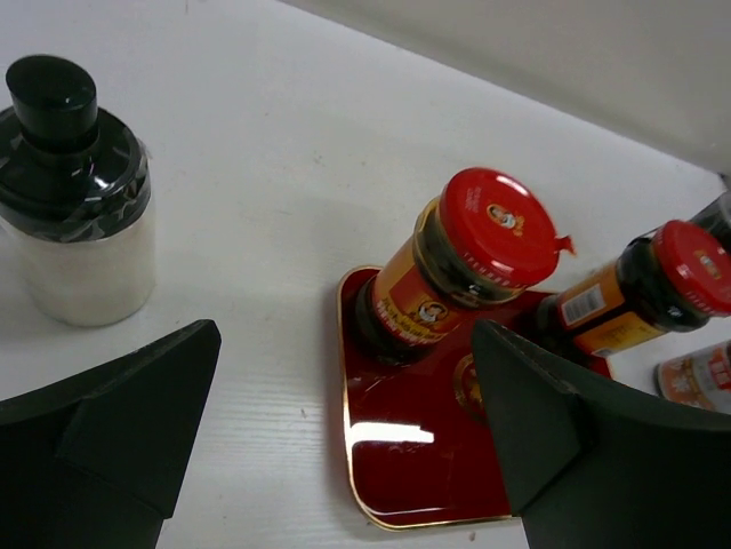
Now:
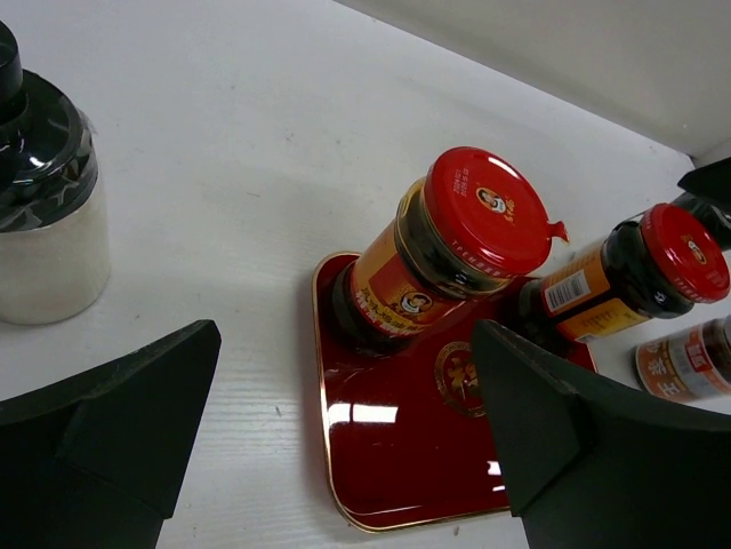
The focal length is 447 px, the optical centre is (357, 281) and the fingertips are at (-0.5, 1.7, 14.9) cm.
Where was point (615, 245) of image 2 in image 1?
[629, 260]
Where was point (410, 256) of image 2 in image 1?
[426, 268]
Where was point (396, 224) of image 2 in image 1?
[414, 239]
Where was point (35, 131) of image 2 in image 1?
[102, 158]
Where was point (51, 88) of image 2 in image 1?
[117, 122]
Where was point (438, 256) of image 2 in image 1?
[453, 269]
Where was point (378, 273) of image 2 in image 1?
[398, 284]
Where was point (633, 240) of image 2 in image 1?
[645, 256]
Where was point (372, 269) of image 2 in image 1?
[392, 280]
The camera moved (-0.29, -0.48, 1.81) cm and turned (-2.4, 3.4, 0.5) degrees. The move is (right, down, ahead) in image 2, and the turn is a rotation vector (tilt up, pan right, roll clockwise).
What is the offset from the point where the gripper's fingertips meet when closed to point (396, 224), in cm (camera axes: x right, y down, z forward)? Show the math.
In image 1: (414, 239)
Lens distortion: small
With the camera's turn undone = (414, 239) rotated by (2.4, -3.4, -0.5) degrees = (387, 220)
Disparity in x = 387 - 396 = -9 px, too small to triangulate
Depth by eye ≈ 21.5 cm
Right of the camera = (x - centre x) * depth / focal length = (396 - 357) * 21.5 / 447 = 1.9 cm
Down from the camera = (y - centre y) * depth / focal length = (224 - 281) * 21.5 / 447 = -2.7 cm
Offset = (right, down, depth) - fingertips = (1.9, -2.7, 21.5) - (-0.5, 1.7, 14.9) = (2.4, -4.4, 6.6) cm
Would the fingertips close on that exact spot? no
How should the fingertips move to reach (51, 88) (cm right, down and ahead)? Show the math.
In image 1: (117, 122)
Lens distortion: small
With the camera's turn undone = (117, 122) rotated by (2.4, -3.4, -0.5) degrees = (76, 97)
Disparity in x = 76 - 51 = 25 px
Pixels from centre = 76 - 357 = -281 px
Depth = (focal length * move right - pixels from centre * move ahead) / disparity = (447 * (-0.29) - (-281) * 1.81) / 25 = (-129.63 - (-508.61)) / 25 = 378.98 / 25 = 15.2 cm
Right of the camera = (x - centre x) * depth / focal length = (51 - 357) * 15.2 / 447 = -10.4 cm
Down from the camera = (y - centre y) * depth / focal length = (88 - 281) * 15.2 / 447 = -6.6 cm
Offset = (right, down, depth) - fingertips = (-10.4, -6.6, 15.2) - (-0.5, 1.7, 14.9) = (-9.9, -8.3, 0.3) cm
Would the fingertips close on that exact spot? no
